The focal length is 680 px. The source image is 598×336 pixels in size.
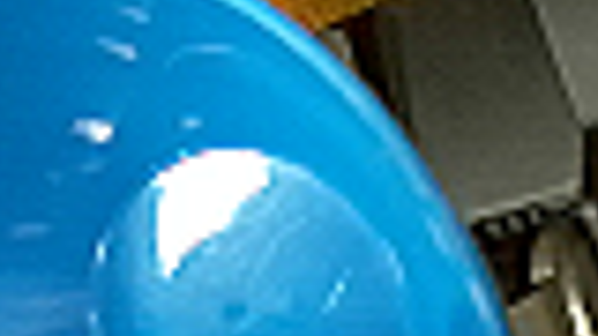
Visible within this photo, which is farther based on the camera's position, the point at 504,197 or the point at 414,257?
the point at 504,197

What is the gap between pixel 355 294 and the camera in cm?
16.7

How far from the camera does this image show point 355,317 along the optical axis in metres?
0.167

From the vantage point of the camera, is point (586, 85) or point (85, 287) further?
point (586, 85)

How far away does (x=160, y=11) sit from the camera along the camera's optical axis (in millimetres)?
142

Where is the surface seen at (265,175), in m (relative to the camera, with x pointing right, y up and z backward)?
(-0.008, -0.002, -0.179)

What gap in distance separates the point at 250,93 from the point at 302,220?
0.121 feet

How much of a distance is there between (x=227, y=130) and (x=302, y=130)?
2.5 centimetres

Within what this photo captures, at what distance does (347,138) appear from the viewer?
146mm

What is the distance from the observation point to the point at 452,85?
1.973 ft

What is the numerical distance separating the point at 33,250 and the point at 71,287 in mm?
15

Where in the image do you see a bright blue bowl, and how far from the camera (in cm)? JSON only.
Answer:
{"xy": [115, 235], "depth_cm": 19.9}

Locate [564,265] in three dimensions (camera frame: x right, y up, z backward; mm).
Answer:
(166, -61, -418)

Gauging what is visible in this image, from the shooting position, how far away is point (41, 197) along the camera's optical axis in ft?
0.626

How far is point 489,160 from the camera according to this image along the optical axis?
0.575m

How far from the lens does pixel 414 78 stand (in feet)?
2.086

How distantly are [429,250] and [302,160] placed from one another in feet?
0.151

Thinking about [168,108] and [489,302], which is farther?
[168,108]
